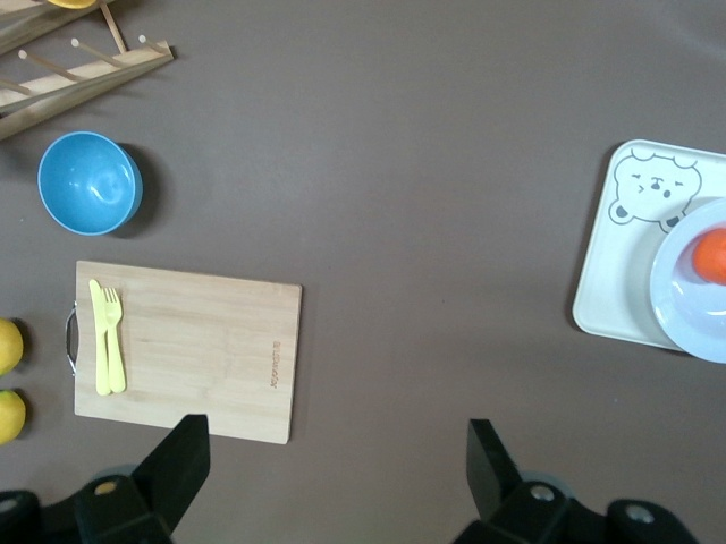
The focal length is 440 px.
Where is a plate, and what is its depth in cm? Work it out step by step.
Position in the image: (684, 308)
Edges: (687, 215), (687, 351)
Size in the image = 351 - 215 = 136 px
Actual size ≈ 18.6 cm
Distance = focal length · actual size / size in the image = 440 · 18.6 / 136 = 60.2 cm
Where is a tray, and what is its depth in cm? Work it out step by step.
Position in the image: (619, 290)
Edges: (626, 340), (675, 147)
Size in the image = √((675 - 626)² + (340 - 147)²) = 199 px
Actual size ≈ 26.9 cm
Distance = focal length · actual size / size in the image = 440 · 26.9 / 199 = 59.5 cm
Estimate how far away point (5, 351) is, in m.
0.625
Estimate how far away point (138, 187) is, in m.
0.590
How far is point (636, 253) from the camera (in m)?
0.600
